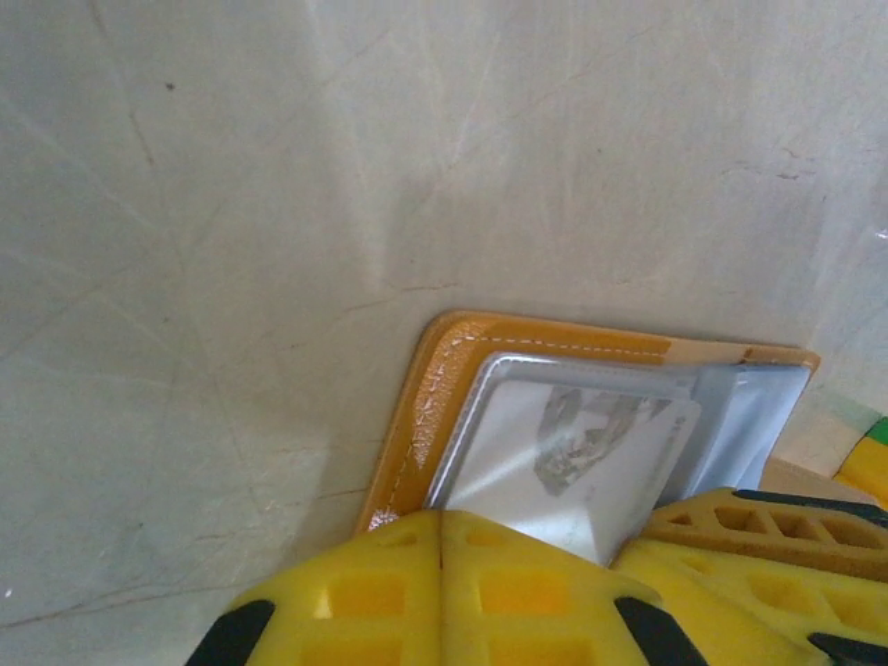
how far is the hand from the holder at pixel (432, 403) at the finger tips ~2.8 cm.
